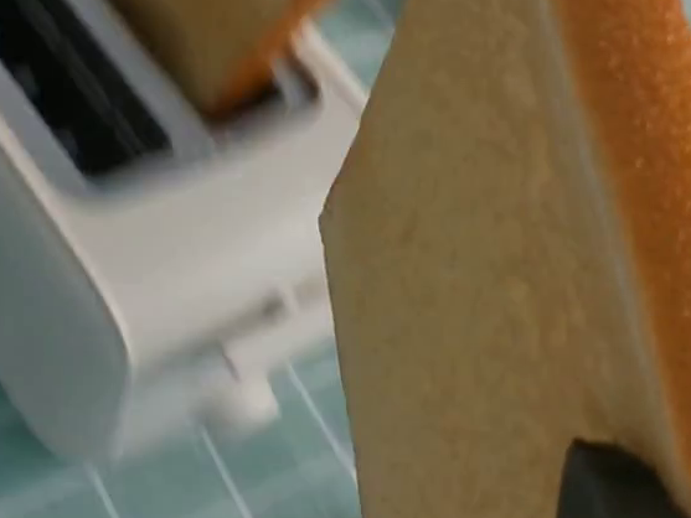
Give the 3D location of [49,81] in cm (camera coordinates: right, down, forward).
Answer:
(-8.8, -5.3, 32.5)

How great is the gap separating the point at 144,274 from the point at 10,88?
0.063 metres

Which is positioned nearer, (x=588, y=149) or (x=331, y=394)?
(x=588, y=149)

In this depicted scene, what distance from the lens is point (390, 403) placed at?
0.584 ft

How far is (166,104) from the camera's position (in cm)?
31.7

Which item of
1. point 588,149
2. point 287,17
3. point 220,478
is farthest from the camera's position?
point 220,478

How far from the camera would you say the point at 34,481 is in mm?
413

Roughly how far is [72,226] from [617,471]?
20.9cm

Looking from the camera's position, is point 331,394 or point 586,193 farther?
point 331,394

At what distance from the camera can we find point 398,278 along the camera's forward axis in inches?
6.74

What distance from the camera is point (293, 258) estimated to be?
0.324m

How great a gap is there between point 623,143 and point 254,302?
0.732 feet

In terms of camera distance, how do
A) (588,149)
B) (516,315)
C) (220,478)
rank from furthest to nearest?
(220,478) > (516,315) > (588,149)

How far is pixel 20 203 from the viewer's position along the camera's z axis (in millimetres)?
301

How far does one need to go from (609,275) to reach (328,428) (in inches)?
14.53

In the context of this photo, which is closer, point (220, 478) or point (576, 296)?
point (576, 296)

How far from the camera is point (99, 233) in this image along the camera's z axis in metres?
0.294

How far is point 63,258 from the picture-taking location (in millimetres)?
299

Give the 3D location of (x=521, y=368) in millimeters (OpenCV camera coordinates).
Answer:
(20, 13, 130)

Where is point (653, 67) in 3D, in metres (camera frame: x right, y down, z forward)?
(0.030, -0.019, 0.111)

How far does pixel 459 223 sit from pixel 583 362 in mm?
36

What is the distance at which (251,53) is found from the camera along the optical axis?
12.38 inches
